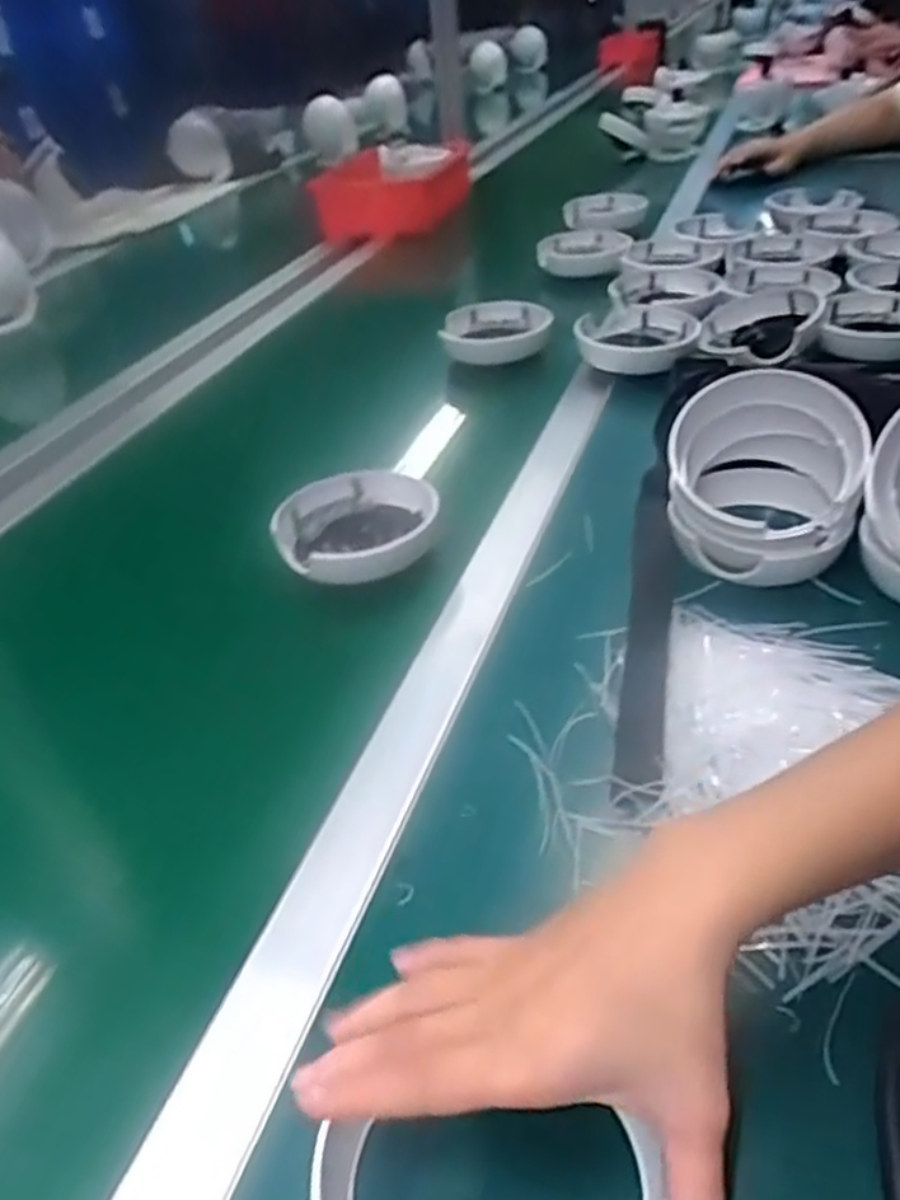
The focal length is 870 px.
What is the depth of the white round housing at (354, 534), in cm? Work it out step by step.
Edges: (271, 536), (439, 509)
Actual size ~ 12.8 cm
Apparent size = sqrt((439 - 271)**2 + (536 - 509)**2) = 170 px
Depth = focal length * actual size / apparent size = 870 * 12.8 / 170 = 65.5 cm
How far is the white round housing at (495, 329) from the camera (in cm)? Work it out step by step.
Edges: (437, 334), (553, 322)
Actual size ~ 12.7 cm
Apparent size = sqrt((553 - 437)**2 + (334 - 322)**2) = 117 px
Depth = focal length * actual size / apparent size = 870 * 12.7 / 117 = 94.4 cm
